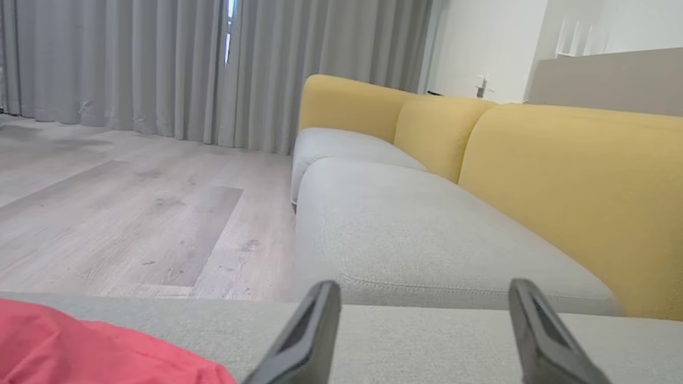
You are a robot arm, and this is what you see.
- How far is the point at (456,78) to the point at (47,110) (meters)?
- Somewhere around 2.82 m.
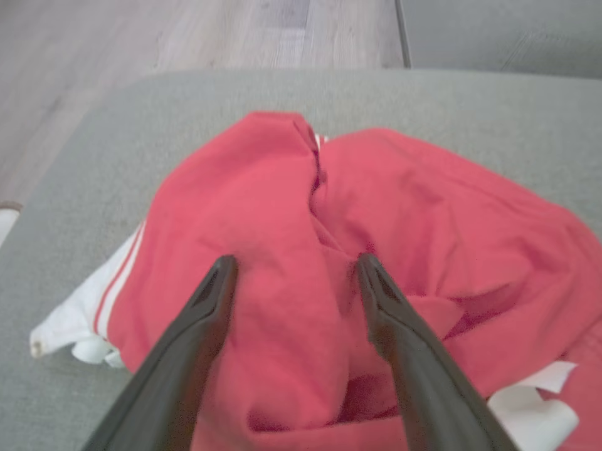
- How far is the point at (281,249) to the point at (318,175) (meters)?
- Somewhere around 0.04 m.
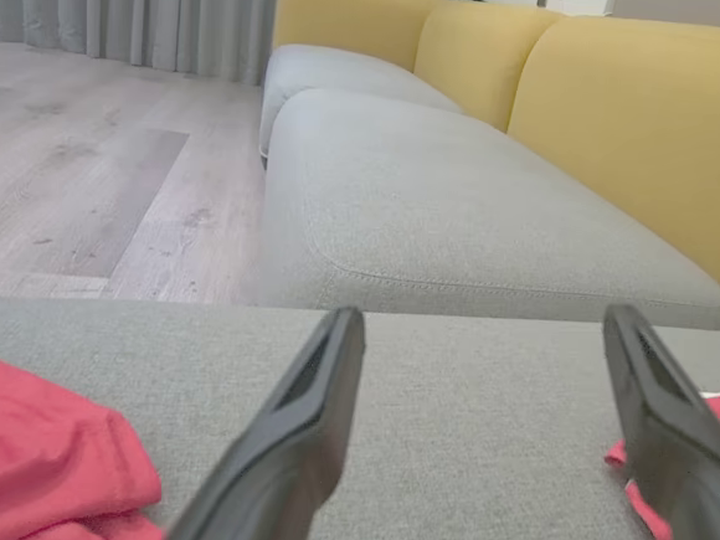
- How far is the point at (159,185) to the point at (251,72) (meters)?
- Somewhere around 1.91 m.
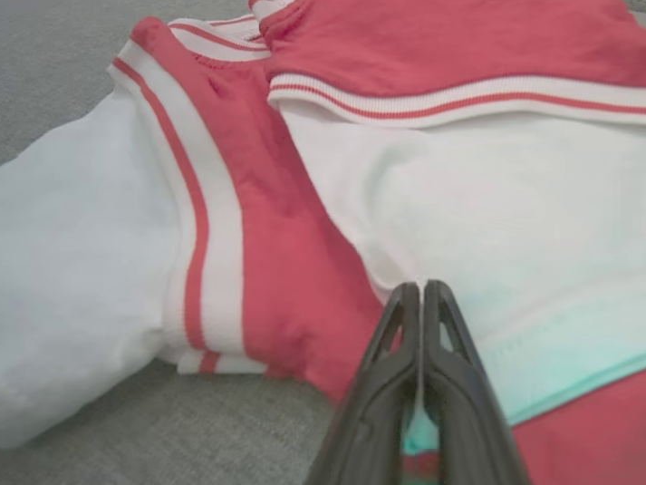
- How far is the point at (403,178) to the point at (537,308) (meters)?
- Somewhere around 0.06 m.
